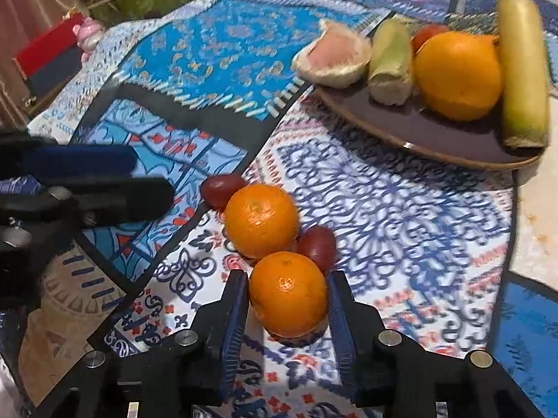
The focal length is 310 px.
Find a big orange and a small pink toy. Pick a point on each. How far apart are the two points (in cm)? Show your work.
Big orange: at (288, 302), depth ≈ 10.1 cm
Small pink toy: at (90, 31), depth ≈ 66.1 cm
Offset in the image plane ≈ 79.2 cm
Depth offset = 66.1 - 10.1 = 56.0 cm
Total distance = √(offset in the image plane² + depth offset²) = √(79.2² + 56.0²) = 97.0 cm
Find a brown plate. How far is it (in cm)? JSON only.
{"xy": [471, 145], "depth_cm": 17.3}
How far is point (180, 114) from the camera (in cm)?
24.1
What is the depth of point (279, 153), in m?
0.19
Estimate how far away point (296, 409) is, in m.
0.10
